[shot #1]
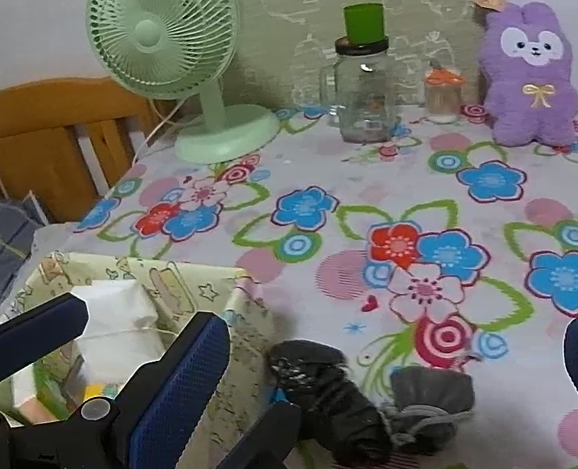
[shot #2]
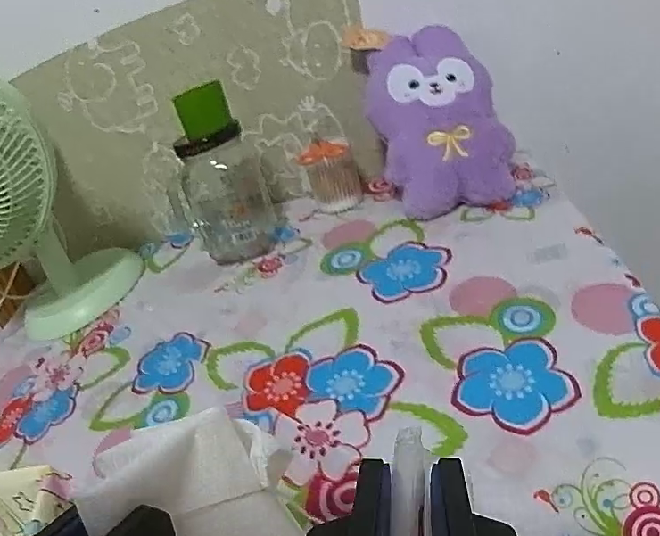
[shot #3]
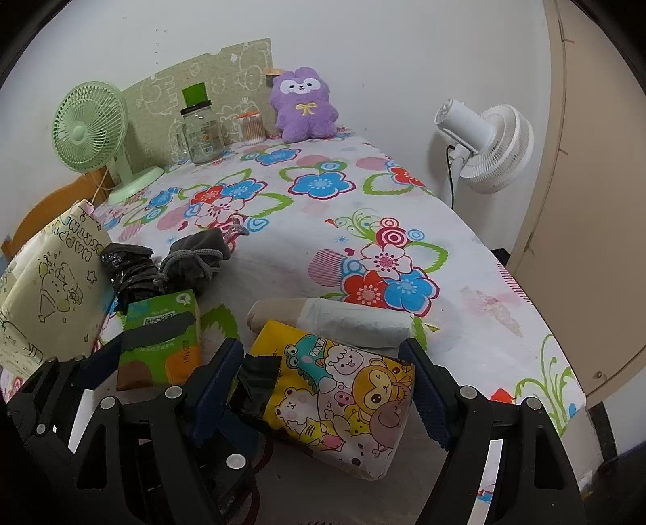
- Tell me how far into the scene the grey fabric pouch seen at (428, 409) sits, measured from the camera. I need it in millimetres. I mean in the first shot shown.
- 237 millimeters
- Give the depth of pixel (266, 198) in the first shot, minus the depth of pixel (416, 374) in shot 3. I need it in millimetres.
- 433 millimeters
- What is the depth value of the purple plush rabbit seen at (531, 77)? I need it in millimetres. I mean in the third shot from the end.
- 475 millimeters
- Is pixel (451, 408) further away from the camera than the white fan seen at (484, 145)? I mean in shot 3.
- no
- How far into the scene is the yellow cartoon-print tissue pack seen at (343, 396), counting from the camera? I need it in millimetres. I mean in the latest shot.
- 86 millimeters
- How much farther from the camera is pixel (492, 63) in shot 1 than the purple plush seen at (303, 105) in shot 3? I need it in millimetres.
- 75 millimeters
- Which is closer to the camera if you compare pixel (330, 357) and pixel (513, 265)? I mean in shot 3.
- pixel (330, 357)
